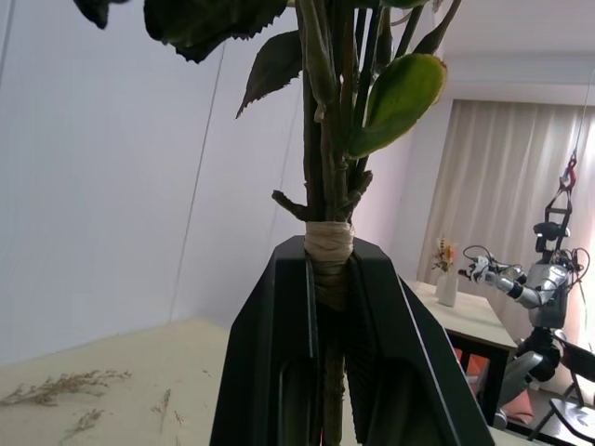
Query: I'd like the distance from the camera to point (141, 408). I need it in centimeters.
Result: Somewhere near 45.3 centimeters.
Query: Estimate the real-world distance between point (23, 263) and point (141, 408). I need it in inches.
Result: The distance is about 9.9 inches.
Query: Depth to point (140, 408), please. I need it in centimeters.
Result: Its depth is about 45.2 centimeters.
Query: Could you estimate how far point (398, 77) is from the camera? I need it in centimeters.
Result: 7.7 centimeters, roughly.
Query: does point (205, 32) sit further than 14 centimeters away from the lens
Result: No
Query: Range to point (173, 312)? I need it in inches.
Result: It's 30.6 inches away.
